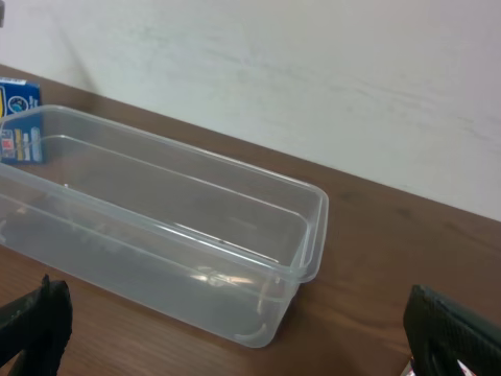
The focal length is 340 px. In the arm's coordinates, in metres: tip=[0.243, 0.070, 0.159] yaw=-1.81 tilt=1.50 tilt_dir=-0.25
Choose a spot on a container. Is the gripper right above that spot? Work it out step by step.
Container: pixel (99, 205)
Where the gripper would land: below the image
Offset right in the image ≈ -0.092 m
Offset up in the image ≈ 0.140 m
Image right, in the arm's axes = (cos(yaw), sin(yaw)) = (cos(-1.81), sin(-1.81)) = (-0.237, -0.972)
Image up, in the arm's axes = (-sin(yaw), cos(yaw)) = (0.972, -0.237)
Move = offset right * image right + offset up * image up = -0.092 * (-0.237, -0.972) + 0.140 * (0.972, -0.237) = (0.158, 0.056) m
Target = tip + move = (0.243, 0.070) + (0.158, 0.056) = (0.401, 0.126) m
Length of the move = sqrt(0.158^2 + 0.056^2) = 0.168 m
Lined up (within 0.02 m)? 0.168 >= 0.02, so no
